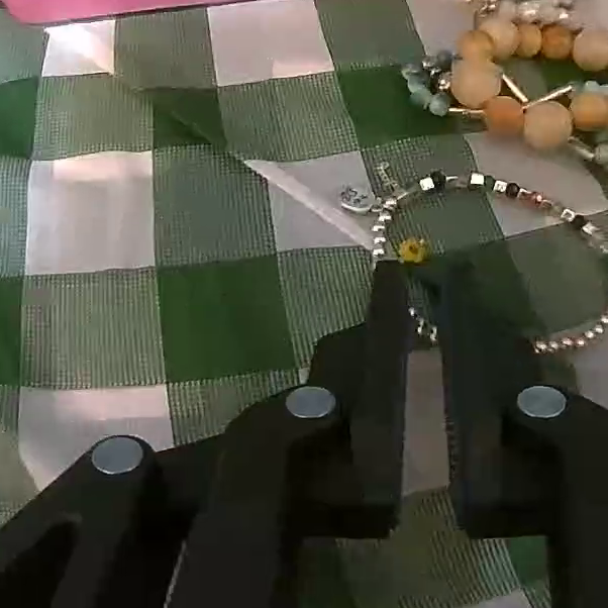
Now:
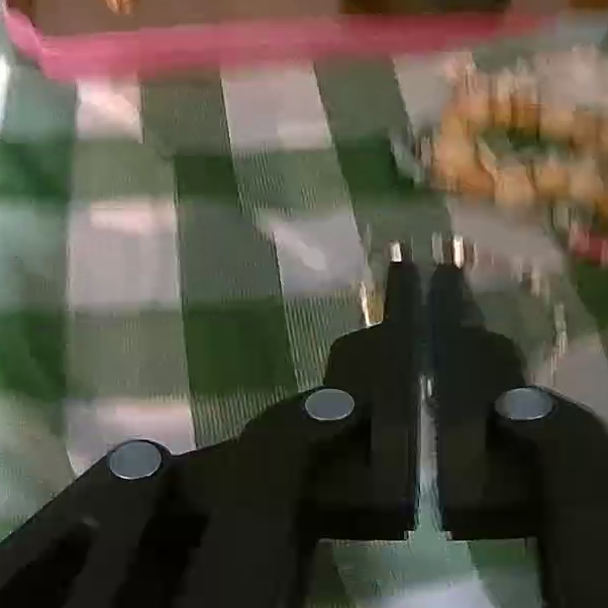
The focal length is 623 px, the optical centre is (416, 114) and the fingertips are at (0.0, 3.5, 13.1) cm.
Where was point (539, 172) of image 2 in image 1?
[576, 99]
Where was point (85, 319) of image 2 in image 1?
[45, 286]
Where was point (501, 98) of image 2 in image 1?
[527, 26]
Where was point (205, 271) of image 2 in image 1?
[185, 224]
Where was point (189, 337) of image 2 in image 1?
[165, 304]
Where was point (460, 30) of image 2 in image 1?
out of view
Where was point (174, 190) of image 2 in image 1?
[150, 132]
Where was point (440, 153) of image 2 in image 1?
[460, 82]
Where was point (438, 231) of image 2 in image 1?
[459, 172]
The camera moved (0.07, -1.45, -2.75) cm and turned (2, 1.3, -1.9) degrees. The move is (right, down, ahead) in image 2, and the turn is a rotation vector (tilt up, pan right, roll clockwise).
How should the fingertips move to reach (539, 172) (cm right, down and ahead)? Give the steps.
In image 1: (576, 99)
Lens distortion: small
Corrected for the turn = (576, 99) rotated by (-2, -1.3, 1.9) degrees = (561, 126)
Parallax in y = 126 − 172 = -46 px
Pixels from centre = 126 − 114 = 12 px
Depth = (focal length × move down − pixels from centre × move ahead) / parallax = (623 × (-1.45) − 12 × (-2.75)) / (-46) = (-903.35 − (-33)) / (-46) = -870.35 / (-46) = 18.9 cm
Right of the camera = (x − centre x) × depth / focal length = (539 − 416) × 18.9 / 623 = 3.7 cm
Down from the camera = (y − centre y) × depth / focal length = (172 − 114) × 18.9 / 623 = 1.8 cm
From the fingertips = (right, down, depth) − fingertips = (3.7, 1.8, 18.9) − (0.0, 3.5, 13.1) = (3.7, -1.7, 5.8) cm
If I closed now, would that point be between the fingertips? no
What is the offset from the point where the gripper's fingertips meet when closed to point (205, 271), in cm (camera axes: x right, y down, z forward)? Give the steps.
In image 1: (185, 224)
Lens distortion: large, but it has little effect on this depth
Corrected for the turn = (185, 224) rotated by (-2, -1.3, 1.9) degrees = (163, 240)
Parallax in x = 163 − 205 = -42 px
Pixels from centre = 163 − 416 = -253 px
Depth = (focal length × move right − pixels from centre × move ahead) / parallax = (623 × 0.07 − (-253) × (-2.75)) / (-42) = (43.61 − 695.75) / (-42) = -652.14 / (-42) = 15.5 cm
Right of the camera ≈ -5.6 cm
Down from the camera ≈ 4.2 cm
From the fingertips = (right, down, depth) − fingertips = (-5.6, 4.2, 15.5) − (0.0, 3.5, 13.1) = (-5.6, 0.7, 2.4) cm
If I closed now, would that point be between the fingertips? no
